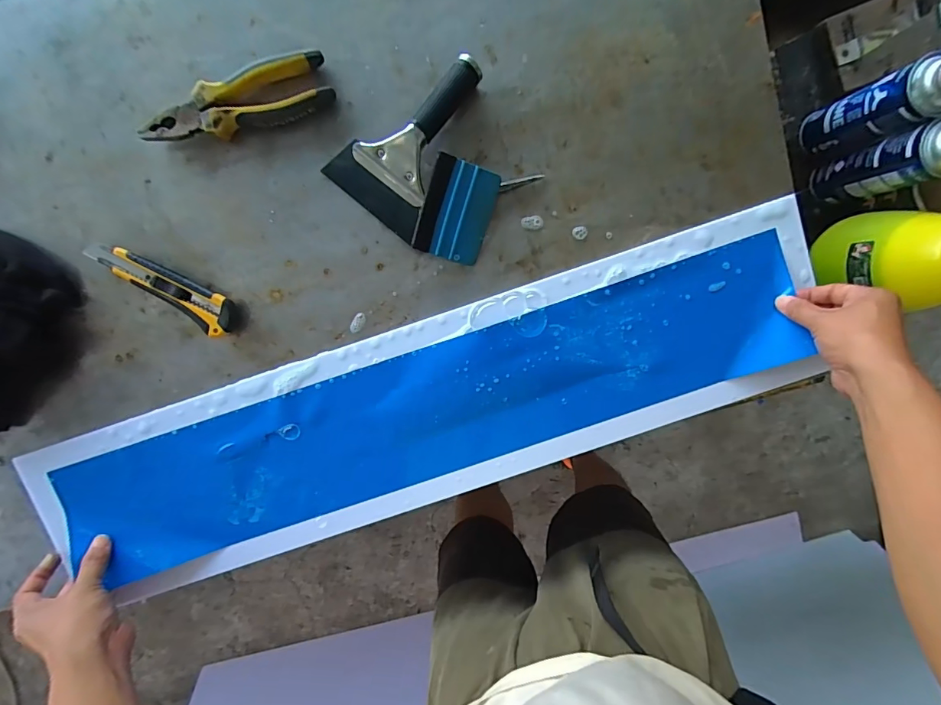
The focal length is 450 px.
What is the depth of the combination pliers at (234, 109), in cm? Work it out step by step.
Opposite edges: (141, 127), (317, 69)
Physical span across the line of sight ≈ 18.5 cm
Apparent span = √((317 - 141)² + (127 - 69)²) = 185 px
Distance from the camera = focal length · physical span / apparent span = 450 · 18.5 / 185 = 45.0 cm
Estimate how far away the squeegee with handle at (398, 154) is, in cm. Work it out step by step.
Opposite edges: (481, 69), (364, 209)
Physical span across the line of sight ≈ 18.5 cm
Apparent span = √((481 - 364)² + (209 - 69)²) = 182 px
Distance from the camera = focal length · physical span / apparent span = 450 · 18.5 / 182 = 45.7 cm
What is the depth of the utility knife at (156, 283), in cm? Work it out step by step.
Opposite edges: (91, 246), (239, 330)
Physical span across the line of sight ≈ 17.7 cm
Apparent span = √((239 - 91)² + (330 - 246)²) = 170 px
Distance from the camera = focal length · physical span / apparent span = 450 · 17.7 / 170 = 46.9 cm
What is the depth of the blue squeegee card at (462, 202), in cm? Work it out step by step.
Opposite edges: (472, 163), (442, 257)
Physical span across the line of sight ≈ 10.3 cm
Apparent span = √((472 - 442)² + (257 - 163)²) = 99 px
Distance from the camera = focal length · physical span / apparent span = 450 · 10.3 / 99 = 46.8 cm
